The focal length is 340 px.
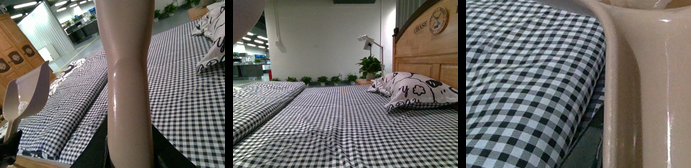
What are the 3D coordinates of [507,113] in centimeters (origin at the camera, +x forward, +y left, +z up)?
(44.0, 8.5, -3.5)

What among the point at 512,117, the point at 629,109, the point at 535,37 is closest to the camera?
the point at 629,109

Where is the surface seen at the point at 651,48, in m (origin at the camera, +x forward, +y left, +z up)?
(0.094, -0.020, 0.010)

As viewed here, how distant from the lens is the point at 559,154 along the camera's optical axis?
1.399 feet

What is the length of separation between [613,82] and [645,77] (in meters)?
0.012

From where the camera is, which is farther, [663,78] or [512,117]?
[512,117]

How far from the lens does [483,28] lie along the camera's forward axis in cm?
63.9

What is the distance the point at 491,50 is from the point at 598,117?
51.9 cm

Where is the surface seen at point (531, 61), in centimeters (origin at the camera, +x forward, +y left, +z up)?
(54.4, 7.2, 3.7)

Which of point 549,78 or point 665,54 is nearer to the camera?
point 665,54

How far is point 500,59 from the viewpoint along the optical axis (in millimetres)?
560

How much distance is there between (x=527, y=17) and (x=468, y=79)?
19.3 cm

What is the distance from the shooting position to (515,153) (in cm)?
39.7

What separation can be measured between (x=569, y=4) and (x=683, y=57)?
0.036m

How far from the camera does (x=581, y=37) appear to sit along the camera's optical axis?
59.3cm

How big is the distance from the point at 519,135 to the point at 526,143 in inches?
0.55

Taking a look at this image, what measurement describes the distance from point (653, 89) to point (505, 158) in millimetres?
325

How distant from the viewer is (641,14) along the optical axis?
100 mm

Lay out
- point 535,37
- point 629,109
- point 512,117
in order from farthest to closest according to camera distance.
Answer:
1. point 535,37
2. point 512,117
3. point 629,109

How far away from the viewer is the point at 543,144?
0.417 m

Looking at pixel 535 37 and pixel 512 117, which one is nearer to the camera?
pixel 512 117

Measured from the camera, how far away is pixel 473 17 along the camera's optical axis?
2.229 ft

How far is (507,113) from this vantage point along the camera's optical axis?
442 mm
